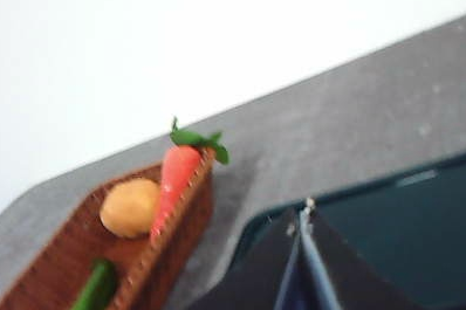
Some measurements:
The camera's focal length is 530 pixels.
- What is the projected distance from the fingertips to the dark green tray at (451, 227) along the approach direction?
- 237 millimetres
- Whether the dark green tray at (451, 227) is to the gripper's right. True or false?
- true
